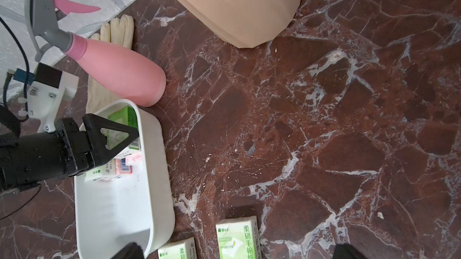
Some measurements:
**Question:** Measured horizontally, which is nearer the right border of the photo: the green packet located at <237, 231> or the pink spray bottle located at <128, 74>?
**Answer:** The green packet.

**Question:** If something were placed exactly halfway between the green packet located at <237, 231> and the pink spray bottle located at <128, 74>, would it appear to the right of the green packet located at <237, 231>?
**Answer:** No.

